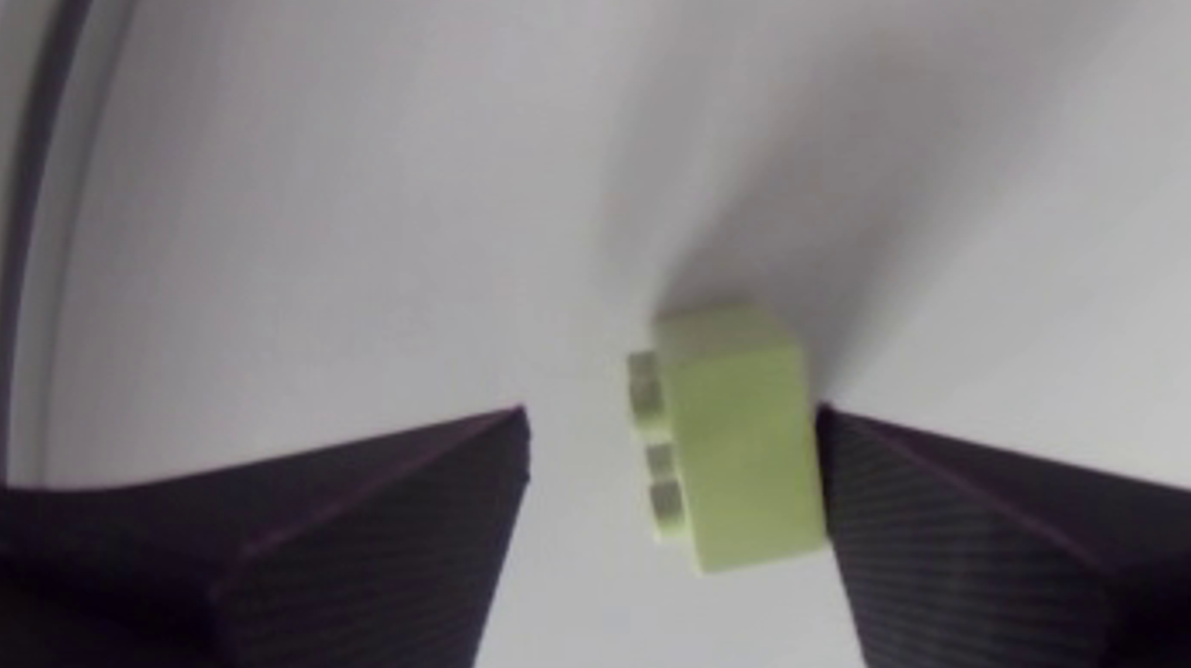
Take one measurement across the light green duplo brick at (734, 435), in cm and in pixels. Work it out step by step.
Physical span ≈ 2.4 cm
Endpoints: (646, 452), (812, 421)
Span in pixels = √((812 - 646)² + (452 - 421)²) = 169 px
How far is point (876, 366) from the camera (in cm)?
13.4
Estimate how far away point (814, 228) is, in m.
0.132
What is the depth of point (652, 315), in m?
0.130
